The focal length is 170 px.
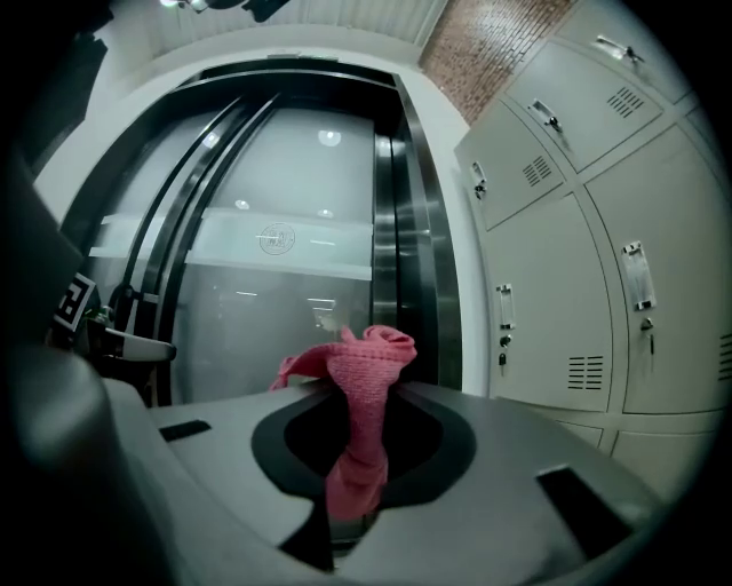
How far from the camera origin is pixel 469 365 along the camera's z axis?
38.8 cm

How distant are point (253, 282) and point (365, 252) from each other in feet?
1.352

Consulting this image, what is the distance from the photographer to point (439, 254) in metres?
0.437

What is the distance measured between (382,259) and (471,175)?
0.453 m

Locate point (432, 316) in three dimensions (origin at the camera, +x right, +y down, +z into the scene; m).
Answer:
(0.164, 0.063, 0.411)

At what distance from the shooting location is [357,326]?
56.9 cm

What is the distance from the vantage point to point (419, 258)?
1.636 ft

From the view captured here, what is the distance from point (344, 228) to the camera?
0.648m

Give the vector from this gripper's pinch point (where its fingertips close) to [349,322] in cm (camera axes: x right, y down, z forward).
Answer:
(-5.1, 5.0, 46.1)

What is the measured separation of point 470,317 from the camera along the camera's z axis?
16.51 inches

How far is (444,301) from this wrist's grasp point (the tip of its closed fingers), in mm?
361

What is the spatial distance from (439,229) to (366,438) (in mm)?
508

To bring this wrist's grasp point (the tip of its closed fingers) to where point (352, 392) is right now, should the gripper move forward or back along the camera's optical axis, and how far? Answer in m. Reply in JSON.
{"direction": "back", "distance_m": 0.024}

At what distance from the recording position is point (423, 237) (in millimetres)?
482

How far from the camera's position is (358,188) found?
28.15 inches

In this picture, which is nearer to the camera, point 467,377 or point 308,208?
point 467,377

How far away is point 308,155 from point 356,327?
847 millimetres

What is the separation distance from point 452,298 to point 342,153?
87.5 centimetres

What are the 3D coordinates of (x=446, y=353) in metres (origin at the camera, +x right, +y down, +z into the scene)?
(0.189, 0.147, 0.375)

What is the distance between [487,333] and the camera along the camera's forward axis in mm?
418

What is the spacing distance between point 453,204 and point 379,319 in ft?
1.532

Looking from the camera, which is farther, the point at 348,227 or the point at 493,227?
the point at 348,227

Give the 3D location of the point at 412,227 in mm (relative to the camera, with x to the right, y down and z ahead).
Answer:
(152, -215, 549)

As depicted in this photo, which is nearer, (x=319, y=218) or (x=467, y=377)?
(x=467, y=377)

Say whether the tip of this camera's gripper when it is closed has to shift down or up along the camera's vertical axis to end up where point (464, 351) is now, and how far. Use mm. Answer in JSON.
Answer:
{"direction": "down", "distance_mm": 102}
